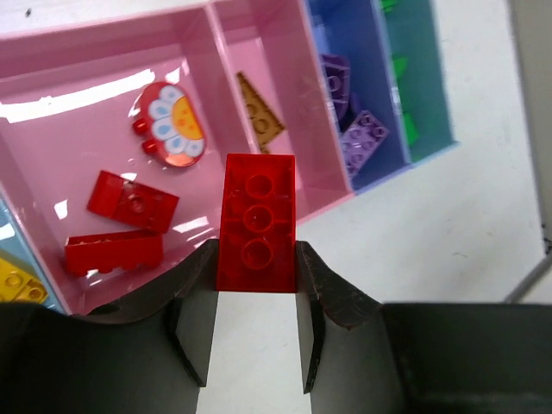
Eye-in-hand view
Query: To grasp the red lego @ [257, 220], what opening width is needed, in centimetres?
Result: Just about 3.1 centimetres.
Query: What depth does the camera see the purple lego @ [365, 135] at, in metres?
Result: Estimated at 0.320 metres.
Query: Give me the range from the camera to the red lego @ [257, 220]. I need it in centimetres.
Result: Close to 14.5 centimetres.
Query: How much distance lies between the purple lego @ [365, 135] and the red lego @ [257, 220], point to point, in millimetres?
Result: roughly 213 millimetres
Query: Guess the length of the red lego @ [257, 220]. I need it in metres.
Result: About 0.062 metres.
